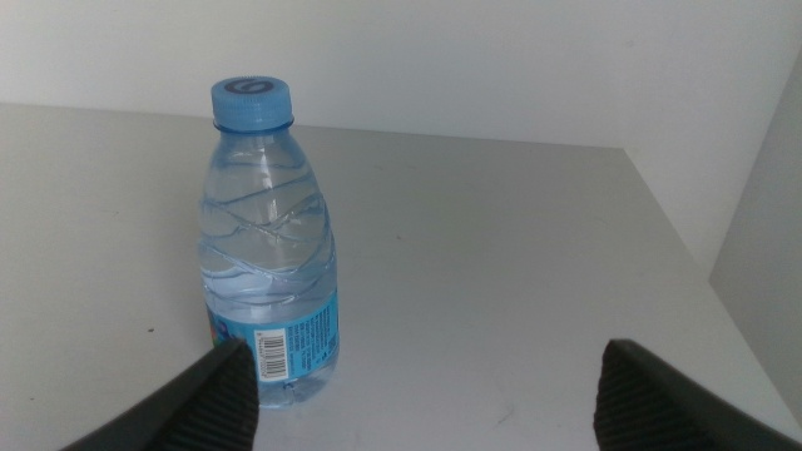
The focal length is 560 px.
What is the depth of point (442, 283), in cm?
40.4
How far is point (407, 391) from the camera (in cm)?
31.4
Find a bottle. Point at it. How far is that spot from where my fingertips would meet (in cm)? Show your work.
Where the fingertips would meet: pixel (427, 381), depth ≈ 11.9 cm
Bottle: pixel (270, 238), depth ≈ 24.3 cm
Forward = object depth - fingertip depth = 24.3 - 11.9 = 12.4 cm
Right of the fingertips ≈ -6.0 cm
Down from the fingertips ≈ -2.8 cm
Distance = √(forward² + right² + down²) = √(12.4² + (-6.0)² + (-2.8)²) = 14.1 cm
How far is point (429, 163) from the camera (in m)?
0.590
